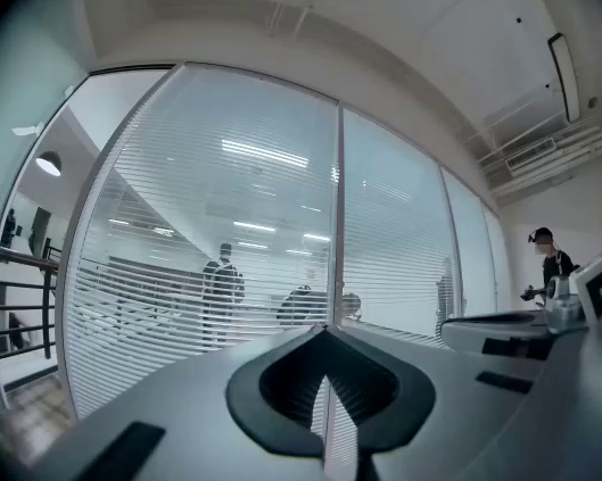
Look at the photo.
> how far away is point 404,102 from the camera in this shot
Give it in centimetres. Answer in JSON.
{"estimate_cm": 119.5}
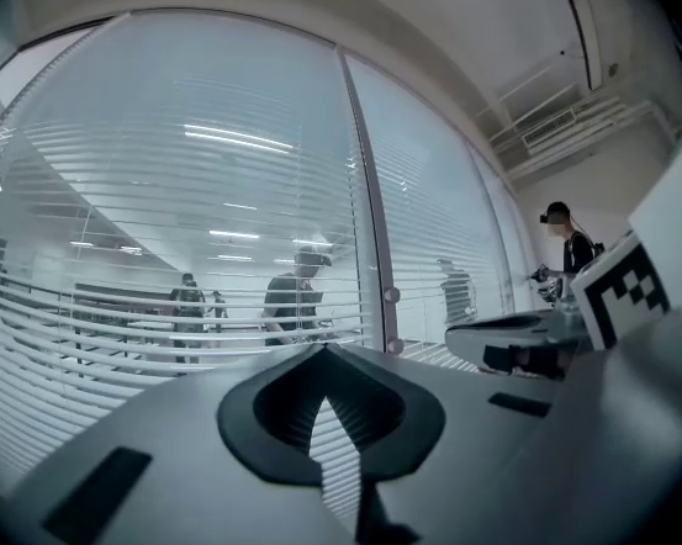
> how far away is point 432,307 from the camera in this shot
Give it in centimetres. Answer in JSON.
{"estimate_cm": 42.7}
